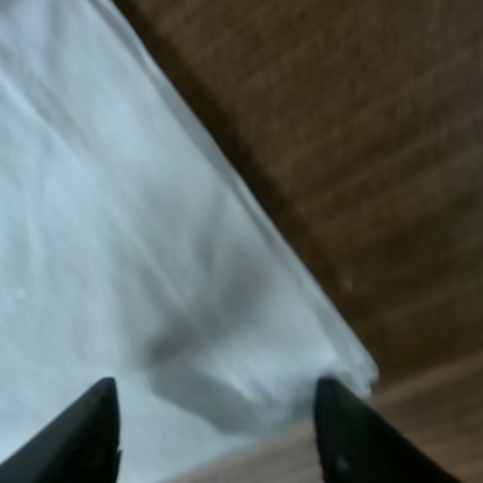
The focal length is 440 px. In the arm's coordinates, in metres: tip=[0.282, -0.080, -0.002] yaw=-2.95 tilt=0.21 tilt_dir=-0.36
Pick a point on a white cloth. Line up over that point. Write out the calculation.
White cloth: at (47, 252)
Going straight down, the gripper lands at: (234, 371)
Gap right in the picture ≈ -0.046 m
Gap up in the picture ≈ 0.027 m
Picture right, in the arm's axes = (cos(yaw), sin(yaw)) = (cos(-2.95), sin(-2.95)) = (-0.982, -0.190)
Picture up, in the arm's axes = (-sin(yaw), cos(yaw)) = (0.190, -0.982)
Move = gap right × picture right + gap up × picture up = -0.046 × (-0.982, -0.190) + 0.027 × (0.190, -0.982) = (0.050, -0.018) m
Goal = tip + move = (0.282, -0.080) + (0.050, -0.018) = (0.332, -0.098) m
Length of the move = √(0.050² + (-0.018)²) = 0.053 m
Already lined up (within 0.02 m)? 0.053 ≥ 0.02, so no
